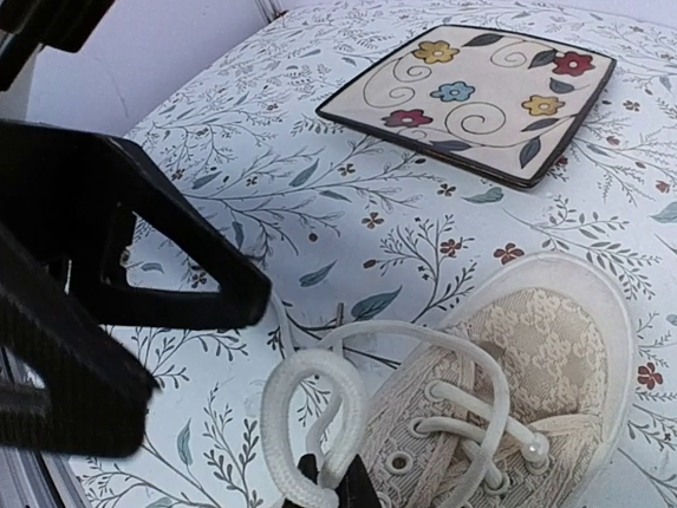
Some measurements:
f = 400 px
Input: Distance from camera to the spot at x=258, y=12 minus distance to the spot at x=219, y=486: what is it?
[a] 0.328 m [b] 0.531 m
Output: [b] 0.531 m
Input: From where this photo was taken, how far away is the square floral plate near x=473, y=101?
[a] 2.869 m [b] 0.645 m [c] 0.306 m [d] 1.360 m
Output: [c] 0.306 m
Input: Is the spot at x=435, y=333 less than 0.062 m out from the lens?
[a] Yes [b] No
Output: [b] No
Input: Can you see whether the spot at x=674, y=195 or the spot at x=598, y=11 is farther from the camera?
[a] the spot at x=674, y=195 [b] the spot at x=598, y=11
Output: [b] the spot at x=598, y=11
Input: How far is the spot at x=409, y=488 from where the picture was taken?
[a] 0.238 m [b] 0.351 m [c] 0.110 m [d] 0.161 m
Output: [c] 0.110 m
Input: How far into the scene is the spot at x=464, y=438, counting from the camera?
[a] 0.339 m [b] 0.202 m [c] 0.072 m [d] 0.120 m
Output: [d] 0.120 m
